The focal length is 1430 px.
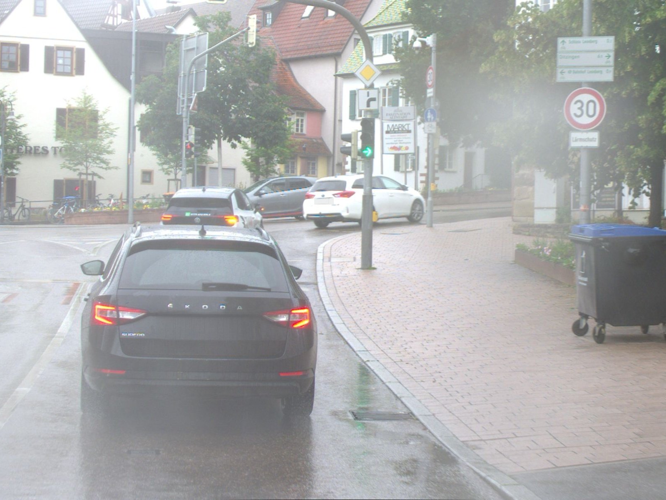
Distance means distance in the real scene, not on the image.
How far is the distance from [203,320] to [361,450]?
139 cm

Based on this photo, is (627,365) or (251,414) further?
(627,365)

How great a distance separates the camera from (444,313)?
20.4m

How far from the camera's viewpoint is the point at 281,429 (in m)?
9.76

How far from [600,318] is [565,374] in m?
3.35

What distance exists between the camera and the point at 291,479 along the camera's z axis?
967 centimetres

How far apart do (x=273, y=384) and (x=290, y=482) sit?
2.19 feet

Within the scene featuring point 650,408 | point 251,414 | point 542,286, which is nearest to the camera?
point 251,414

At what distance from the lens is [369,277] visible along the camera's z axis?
27.0 metres

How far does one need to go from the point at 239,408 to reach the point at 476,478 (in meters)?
1.86

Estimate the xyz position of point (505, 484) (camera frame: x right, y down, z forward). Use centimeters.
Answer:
(103, 139, 853)

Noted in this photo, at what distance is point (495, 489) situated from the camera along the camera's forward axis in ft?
27.5

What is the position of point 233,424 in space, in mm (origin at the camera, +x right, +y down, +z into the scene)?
(-680, 1187, 9766)

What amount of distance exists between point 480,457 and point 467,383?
377cm

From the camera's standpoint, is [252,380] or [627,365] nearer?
[252,380]

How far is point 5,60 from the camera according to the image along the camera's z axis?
65.6 metres

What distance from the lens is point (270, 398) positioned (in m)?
9.82

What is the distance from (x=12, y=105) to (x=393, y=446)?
55.8 metres

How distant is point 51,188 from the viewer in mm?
66221

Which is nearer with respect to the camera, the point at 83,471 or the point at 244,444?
the point at 83,471

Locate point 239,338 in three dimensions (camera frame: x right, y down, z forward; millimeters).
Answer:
(-638, 602, 9771)

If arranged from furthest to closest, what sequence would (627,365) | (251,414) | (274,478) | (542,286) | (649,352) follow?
1. (542,286)
2. (649,352)
3. (627,365)
4. (251,414)
5. (274,478)

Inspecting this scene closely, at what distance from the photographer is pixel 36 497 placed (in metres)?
7.90
